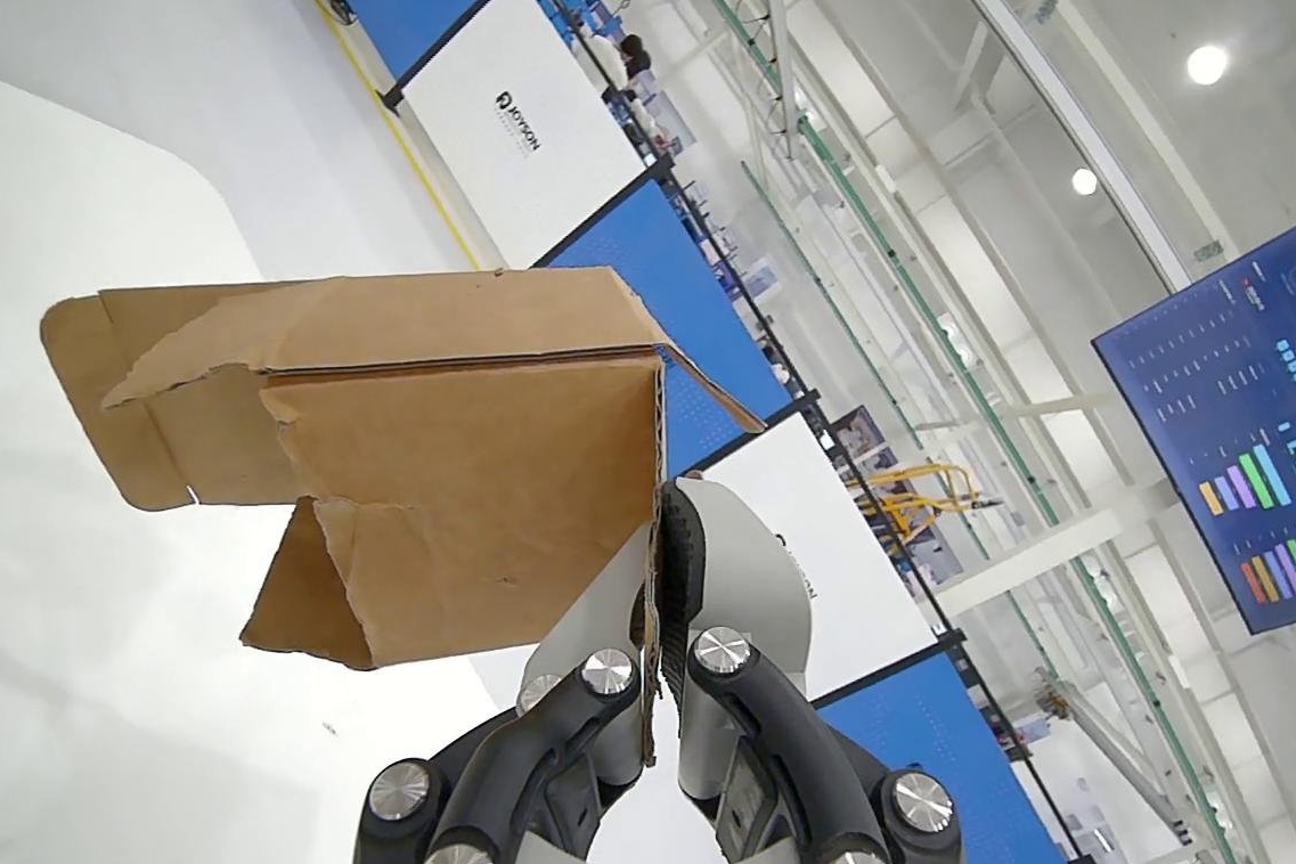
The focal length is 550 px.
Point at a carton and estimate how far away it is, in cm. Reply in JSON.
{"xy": [463, 439], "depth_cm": 11.1}
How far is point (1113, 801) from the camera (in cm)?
421.6
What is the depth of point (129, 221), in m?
0.409
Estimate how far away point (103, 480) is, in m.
0.310
